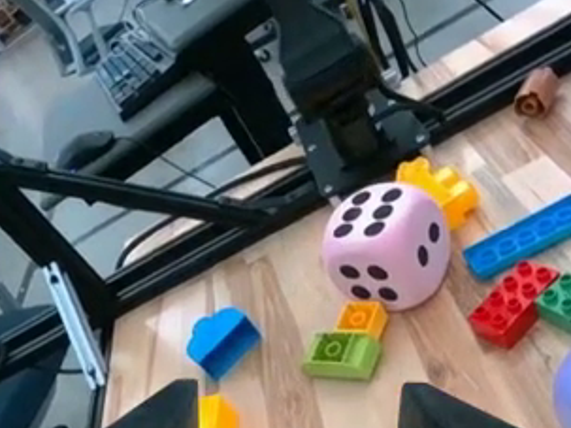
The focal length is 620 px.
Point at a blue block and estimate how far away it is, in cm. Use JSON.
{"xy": [564, 219], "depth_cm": 46.6}
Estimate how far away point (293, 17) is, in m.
0.572
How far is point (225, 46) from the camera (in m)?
0.969
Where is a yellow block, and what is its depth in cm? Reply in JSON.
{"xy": [215, 411], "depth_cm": 49.9}
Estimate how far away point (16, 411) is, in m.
1.399
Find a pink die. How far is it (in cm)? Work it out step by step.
Location: (387, 230)
Edges: (326, 228), (448, 261)
Apparent span = sqrt((448 - 326)^2 + (261 - 228)^2) = 126 px
True span ≈ 10.3 cm
Depth = focal length * true span / apparent span = 620 * 10.3 / 126 = 50.7 cm
